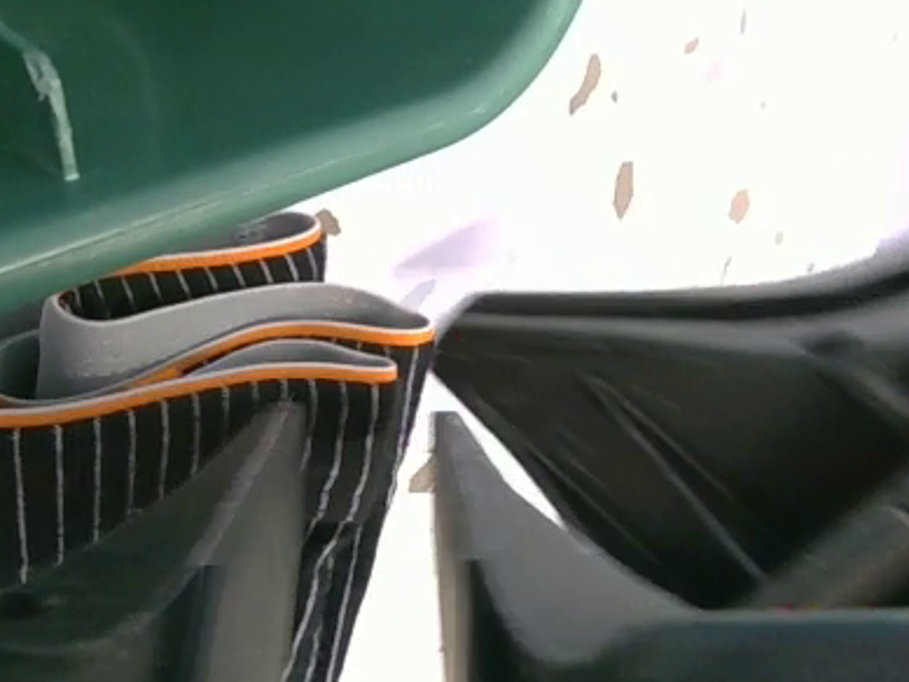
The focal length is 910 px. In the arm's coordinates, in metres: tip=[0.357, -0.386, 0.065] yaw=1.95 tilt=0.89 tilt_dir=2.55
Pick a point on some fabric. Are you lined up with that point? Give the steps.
Fabric: at (54, 419)
Where the gripper would land if it went straight down: (345, 413)
Gap right in the image: about -0.042 m
Gap up in the image: about 0.011 m
Image right, in the arm's axes = (cos(yaw), sin(yaw)) = (cos(1.95), sin(1.95)) = (-0.370, 0.929)
Image up, in the arm's axes = (-sin(yaw), cos(yaw)) = (-0.929, -0.370)
Move = gap right * image right + gap up * image up = -0.042 * (-0.370, 0.929) + 0.011 * (-0.929, -0.370) = (0.005, -0.043) m
Goal = tip + move = (0.357, -0.386) + (0.005, -0.043) = (0.362, -0.429) m
Distance to move = sqrt(0.005^2 + (-0.043)^2) = 0.043 m
Lined up (within 0.02 m)? 0.043 >= 0.02, so no
